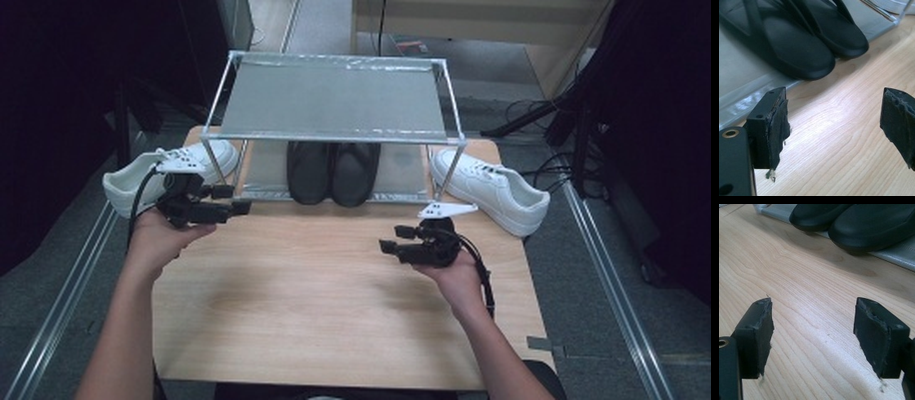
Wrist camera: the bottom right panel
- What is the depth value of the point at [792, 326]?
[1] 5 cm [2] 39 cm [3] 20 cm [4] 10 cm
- [3] 20 cm
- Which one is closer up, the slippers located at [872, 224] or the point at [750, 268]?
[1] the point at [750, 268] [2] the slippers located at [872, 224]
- [2] the slippers located at [872, 224]
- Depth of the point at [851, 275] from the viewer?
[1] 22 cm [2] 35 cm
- [1] 22 cm
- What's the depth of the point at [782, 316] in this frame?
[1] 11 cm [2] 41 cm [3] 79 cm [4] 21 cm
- [4] 21 cm
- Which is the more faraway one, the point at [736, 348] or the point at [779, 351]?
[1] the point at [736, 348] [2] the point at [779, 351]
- [2] the point at [779, 351]
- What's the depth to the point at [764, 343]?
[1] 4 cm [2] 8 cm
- [2] 8 cm
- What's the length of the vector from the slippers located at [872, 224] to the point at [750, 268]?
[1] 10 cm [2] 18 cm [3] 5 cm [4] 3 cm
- [2] 18 cm
